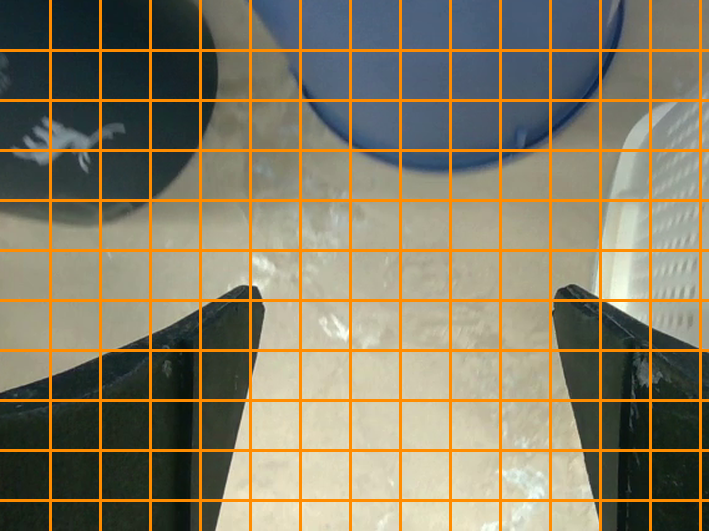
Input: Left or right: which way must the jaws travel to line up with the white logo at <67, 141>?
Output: left
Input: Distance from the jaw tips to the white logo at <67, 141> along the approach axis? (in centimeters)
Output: 15.5 cm
